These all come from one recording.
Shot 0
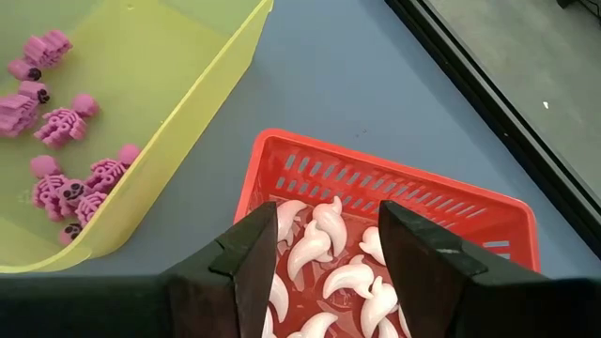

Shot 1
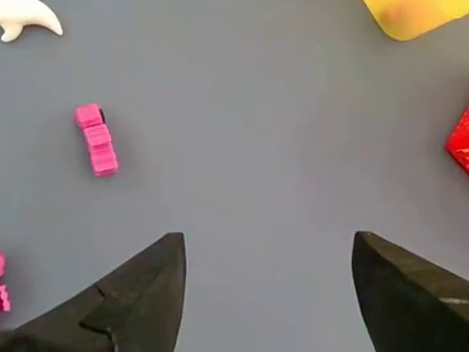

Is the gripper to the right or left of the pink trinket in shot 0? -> right
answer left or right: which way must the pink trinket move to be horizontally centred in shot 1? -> right
